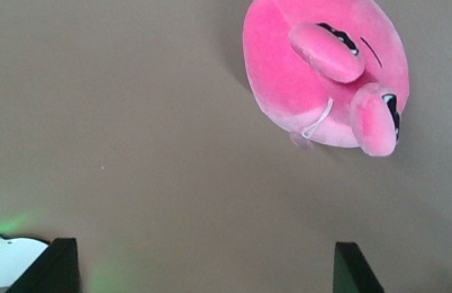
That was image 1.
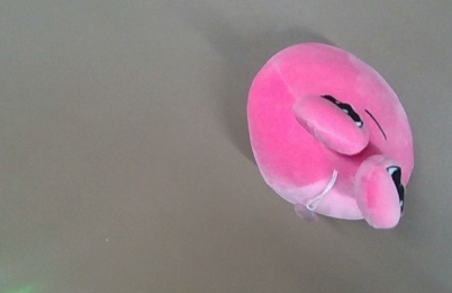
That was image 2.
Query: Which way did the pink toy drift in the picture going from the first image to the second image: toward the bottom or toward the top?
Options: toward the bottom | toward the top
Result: toward the bottom
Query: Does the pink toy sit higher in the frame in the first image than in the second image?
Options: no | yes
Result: yes
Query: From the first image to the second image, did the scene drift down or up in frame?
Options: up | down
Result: down
